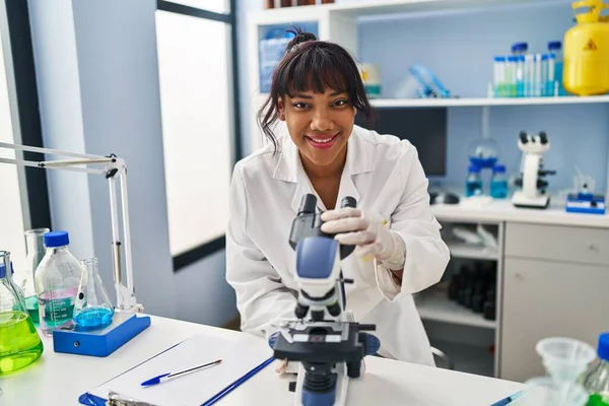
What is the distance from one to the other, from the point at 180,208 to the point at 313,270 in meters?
2.23

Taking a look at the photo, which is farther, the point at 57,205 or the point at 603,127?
the point at 603,127

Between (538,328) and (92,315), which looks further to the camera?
(538,328)

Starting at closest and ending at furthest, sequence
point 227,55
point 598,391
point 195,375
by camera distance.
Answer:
1. point 598,391
2. point 195,375
3. point 227,55

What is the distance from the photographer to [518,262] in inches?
95.1

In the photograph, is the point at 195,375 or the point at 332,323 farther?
the point at 195,375

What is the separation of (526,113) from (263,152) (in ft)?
5.86

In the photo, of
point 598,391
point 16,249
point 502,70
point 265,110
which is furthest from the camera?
point 502,70

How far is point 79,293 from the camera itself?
1262 millimetres

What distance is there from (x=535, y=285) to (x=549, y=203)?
39 centimetres

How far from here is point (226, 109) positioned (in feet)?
10.6

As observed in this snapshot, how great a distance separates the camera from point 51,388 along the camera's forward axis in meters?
1.09

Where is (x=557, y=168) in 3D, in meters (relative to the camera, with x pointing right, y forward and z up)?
(1.27, 2.75, 0.17)

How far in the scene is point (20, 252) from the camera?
6.95 ft

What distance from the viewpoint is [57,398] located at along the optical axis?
105 cm

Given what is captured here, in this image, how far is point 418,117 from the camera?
2824 millimetres

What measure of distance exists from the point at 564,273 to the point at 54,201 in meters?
2.12

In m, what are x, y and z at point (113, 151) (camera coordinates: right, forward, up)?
(-0.76, 2.17, 0.20)

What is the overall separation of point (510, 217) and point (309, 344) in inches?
69.8

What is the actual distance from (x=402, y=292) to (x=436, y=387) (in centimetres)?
23

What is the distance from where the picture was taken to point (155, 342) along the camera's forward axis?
129 cm

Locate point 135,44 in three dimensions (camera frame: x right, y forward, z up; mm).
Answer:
(-698, 2264, 656)

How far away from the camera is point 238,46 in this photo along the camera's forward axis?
3.25m
